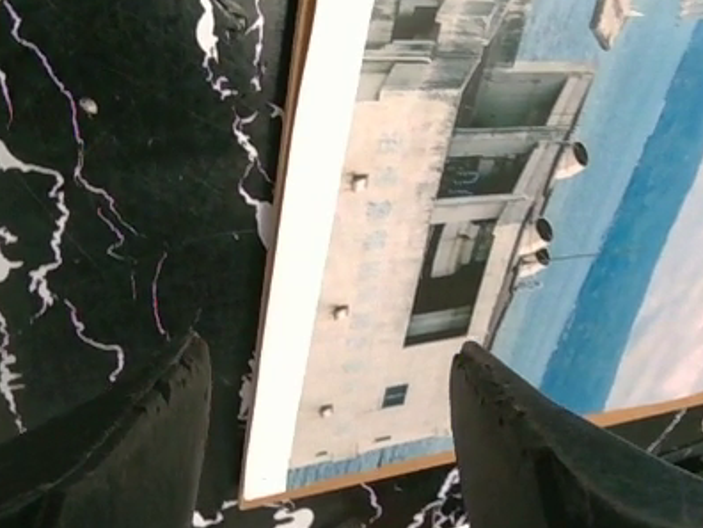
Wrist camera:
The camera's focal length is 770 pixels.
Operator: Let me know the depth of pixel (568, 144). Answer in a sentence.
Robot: The distance between the lens and pixel (568, 144) is 0.211 m.
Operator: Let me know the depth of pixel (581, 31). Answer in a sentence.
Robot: The distance between the lens and pixel (581, 31) is 0.188 m.
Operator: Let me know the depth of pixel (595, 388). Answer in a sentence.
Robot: The distance between the lens and pixel (595, 388) is 0.295 m.
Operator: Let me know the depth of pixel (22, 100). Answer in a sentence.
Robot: The distance between the lens and pixel (22, 100) is 0.151 m.
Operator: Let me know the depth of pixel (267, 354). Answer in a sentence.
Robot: The distance between the lens and pixel (267, 354) is 0.217 m.
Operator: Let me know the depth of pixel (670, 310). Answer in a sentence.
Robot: The distance between the lens and pixel (670, 310) is 0.280 m.
